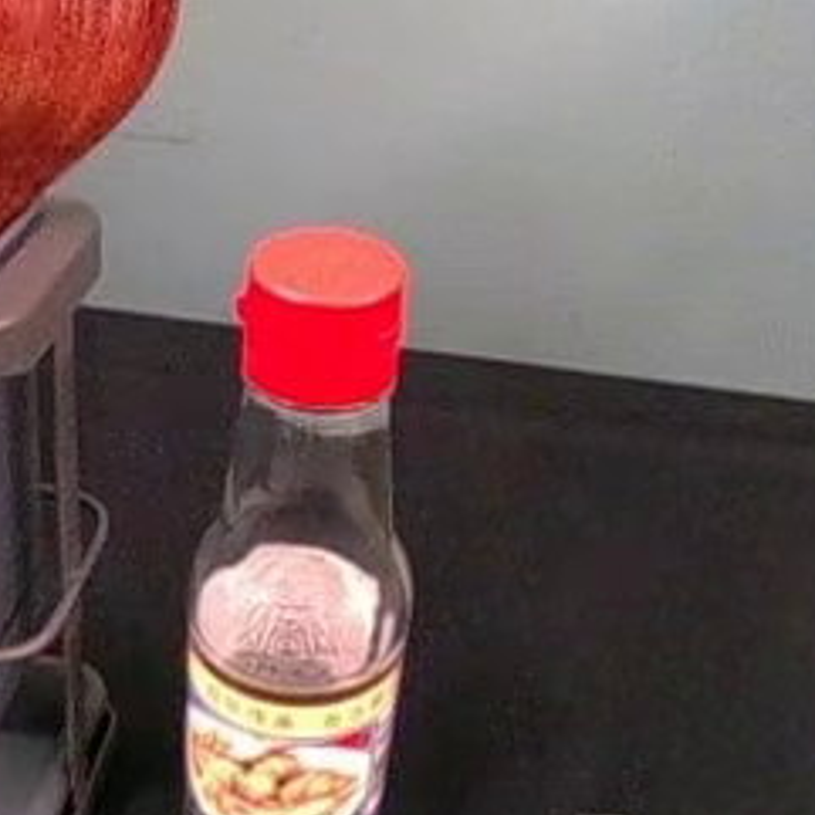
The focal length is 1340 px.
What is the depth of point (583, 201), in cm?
80.9
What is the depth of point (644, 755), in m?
0.368
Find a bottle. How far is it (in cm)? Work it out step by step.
Position in the image: (292, 718)
Endpoints: (195, 562), (410, 587)
Size in the image = √((410 − 195)² + (587 − 562)²) = 216 px
Physical size ≈ 4.3 cm
Depth = focal length × physical size ÷ size in the image = 1340 × 4.3 ÷ 216 = 26.7 cm
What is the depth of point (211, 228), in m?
0.866
